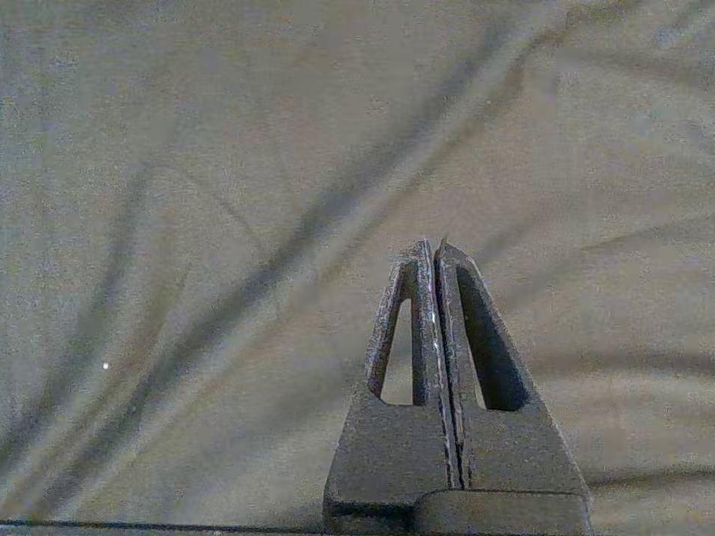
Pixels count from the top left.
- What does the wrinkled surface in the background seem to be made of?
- Some kind of fabric
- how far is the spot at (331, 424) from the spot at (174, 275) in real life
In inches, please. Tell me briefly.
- 3.4 inches or so.
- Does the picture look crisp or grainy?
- The picture looks grainy, with visible noise and slightly soft detail.
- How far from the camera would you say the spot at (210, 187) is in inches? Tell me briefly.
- Somewhere near 7.3 inches.
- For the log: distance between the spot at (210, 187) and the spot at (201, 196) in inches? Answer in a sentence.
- That's roughly 0.2 inches.
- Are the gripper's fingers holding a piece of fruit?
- No, there is no fruit between the fingers.
